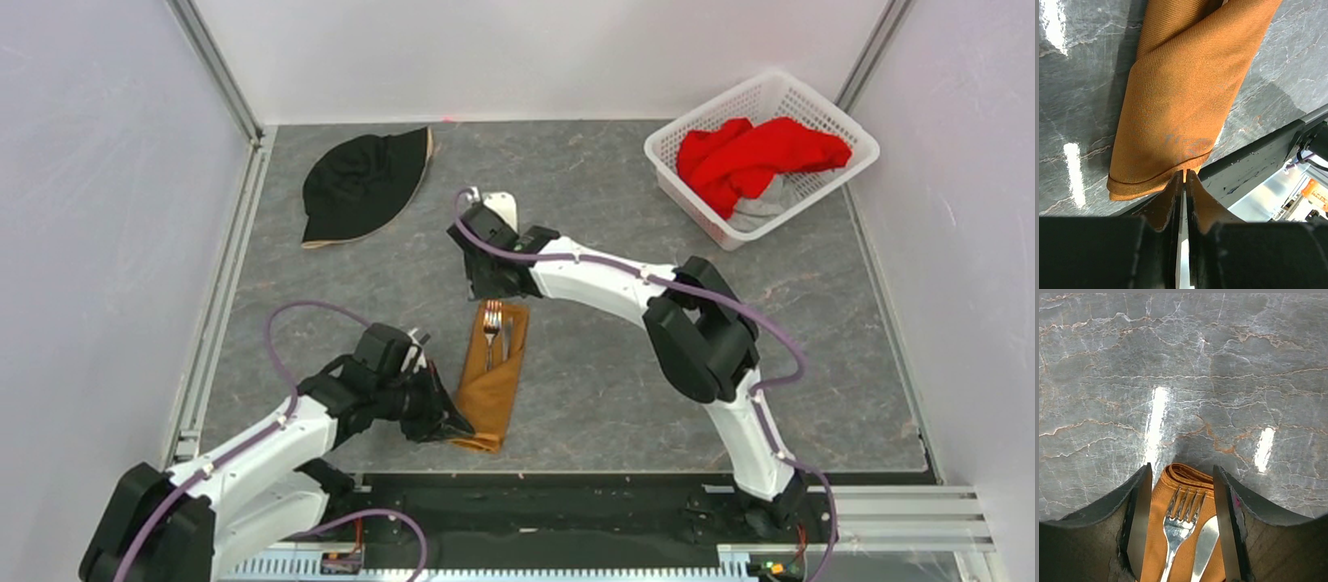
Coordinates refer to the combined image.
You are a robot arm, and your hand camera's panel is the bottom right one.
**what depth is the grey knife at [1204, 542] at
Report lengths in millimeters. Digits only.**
193

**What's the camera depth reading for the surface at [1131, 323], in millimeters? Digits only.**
174

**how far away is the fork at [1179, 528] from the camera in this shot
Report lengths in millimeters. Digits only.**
189

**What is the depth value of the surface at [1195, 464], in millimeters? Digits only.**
190

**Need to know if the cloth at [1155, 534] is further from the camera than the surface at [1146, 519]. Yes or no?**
Yes

